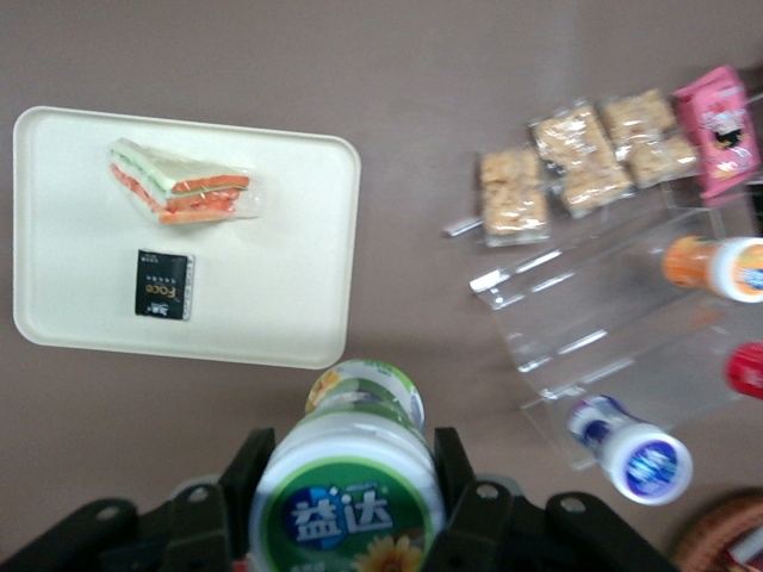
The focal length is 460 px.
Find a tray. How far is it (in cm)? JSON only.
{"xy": [274, 273], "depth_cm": 53.4}
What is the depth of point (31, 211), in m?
0.517
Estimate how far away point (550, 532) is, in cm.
9.8
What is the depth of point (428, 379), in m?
0.555
